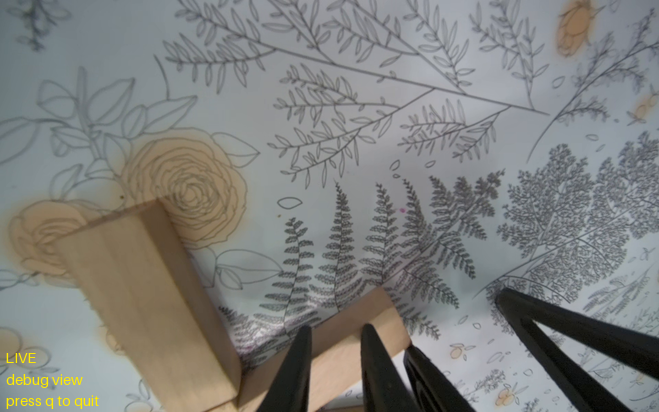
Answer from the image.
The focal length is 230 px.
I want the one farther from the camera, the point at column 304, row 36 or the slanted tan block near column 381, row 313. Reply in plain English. Of the point at column 304, row 36 and the slanted tan block near column 381, row 313, the more distant from the viewpoint is the slanted tan block near column 381, row 313.
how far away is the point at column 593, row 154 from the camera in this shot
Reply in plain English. From the lens, the point at column 593, row 154 is about 12.2 cm away.
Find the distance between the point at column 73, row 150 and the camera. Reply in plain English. The distance between the lens and the point at column 73, row 150 is 7.2 cm.
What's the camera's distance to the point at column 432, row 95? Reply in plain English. Seen from the camera, the point at column 432, row 95 lies at a depth of 9.4 cm.
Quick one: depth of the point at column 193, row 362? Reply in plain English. The distance between the lens and the point at column 193, row 362 is 8.2 cm.
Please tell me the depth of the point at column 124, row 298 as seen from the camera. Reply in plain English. The range from the camera to the point at column 124, row 298 is 7.2 cm.
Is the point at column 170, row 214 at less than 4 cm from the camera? No.
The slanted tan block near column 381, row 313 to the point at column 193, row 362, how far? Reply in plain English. A straight line from the slanted tan block near column 381, row 313 to the point at column 193, row 362 would be 7.4 cm long.
